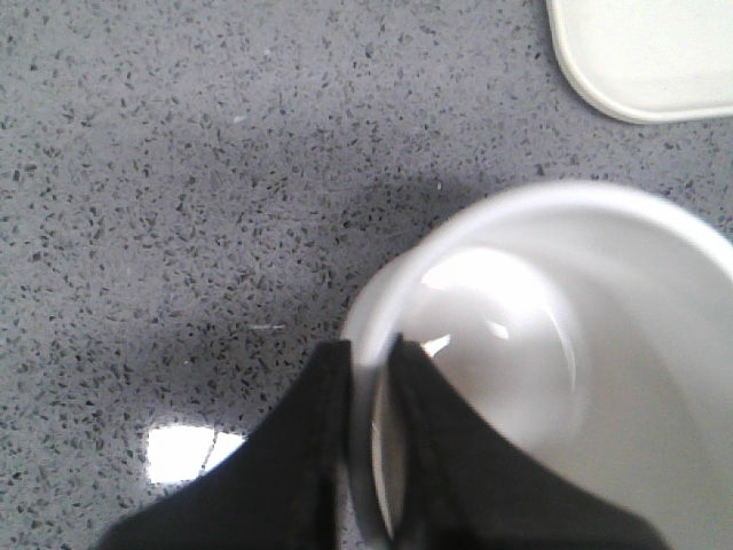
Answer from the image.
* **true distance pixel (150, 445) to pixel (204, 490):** 13 cm.
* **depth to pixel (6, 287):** 18 cm.
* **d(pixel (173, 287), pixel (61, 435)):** 6 cm.
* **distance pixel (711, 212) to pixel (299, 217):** 15 cm.
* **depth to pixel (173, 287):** 19 cm.
